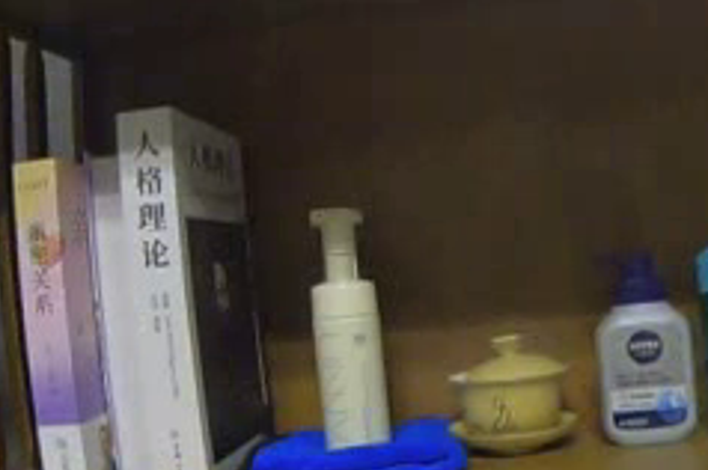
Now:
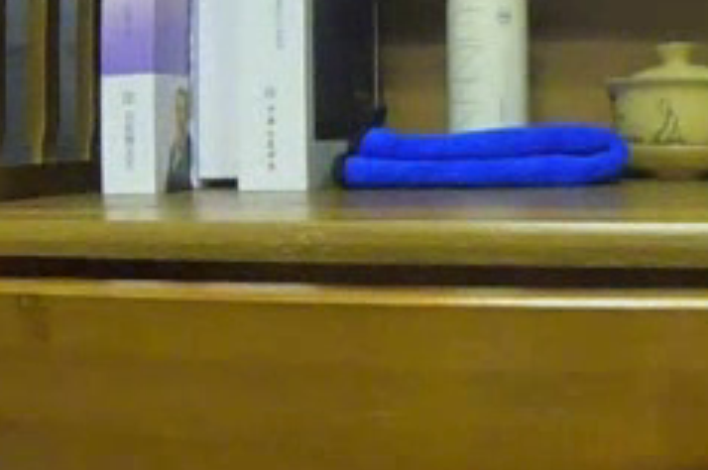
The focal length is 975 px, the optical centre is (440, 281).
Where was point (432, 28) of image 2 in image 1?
[305, 344]
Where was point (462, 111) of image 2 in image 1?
[334, 421]
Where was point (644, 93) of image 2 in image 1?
[481, 392]
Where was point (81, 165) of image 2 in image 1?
out of view
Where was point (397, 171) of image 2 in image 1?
out of view
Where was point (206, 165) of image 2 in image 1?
out of view
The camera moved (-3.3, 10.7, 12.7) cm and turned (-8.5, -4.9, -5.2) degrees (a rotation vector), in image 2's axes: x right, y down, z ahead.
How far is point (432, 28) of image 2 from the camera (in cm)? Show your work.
In image 1: (305, 344)
Lens distortion: too large to triangulate
Depth ≈ 61.7 cm
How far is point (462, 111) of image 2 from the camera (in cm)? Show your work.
In image 1: (334, 421)
Lens distortion: too large to triangulate
Depth ≈ 52.4 cm
